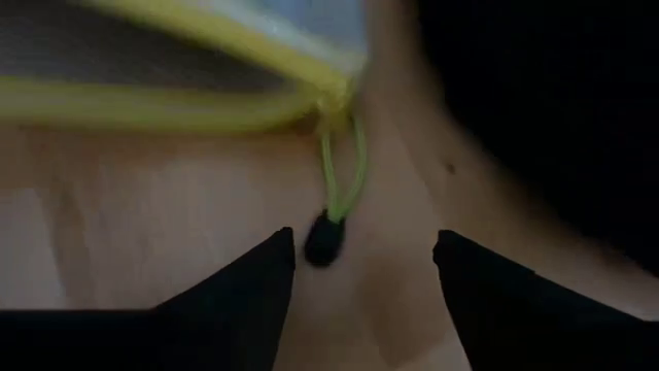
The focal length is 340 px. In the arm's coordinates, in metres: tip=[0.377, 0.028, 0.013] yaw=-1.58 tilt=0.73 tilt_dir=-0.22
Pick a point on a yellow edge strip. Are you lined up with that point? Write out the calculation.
Yellow edge strip: at (51, 103)
Where the gripper would land, going straight down: (357, 247)
Gap right in the picture ≈ -0.105 m
Gap up in the picture ≈ 0.045 m
Picture right, in the arm's axes = (cos(yaw), sin(yaw)) = (cos(-1.58), sin(-1.58)) = (-0.009, -1.000)
Picture up, in the arm's axes = (-sin(yaw), cos(yaw)) = (1.000, -0.009)
Move = gap right × picture right + gap up × picture up = -0.105 × (-0.009, -1.000) + 0.045 × (1.000, -0.009) = (0.046, 0.105) m
Goal = tip + move = (0.377, 0.028) + (0.046, 0.105) = (0.423, 0.133) m
Distance to move = √(0.046² + 0.105²) = 0.115 m
Lined up (within 0.02 m)? 0.115 ≥ 0.02, so no
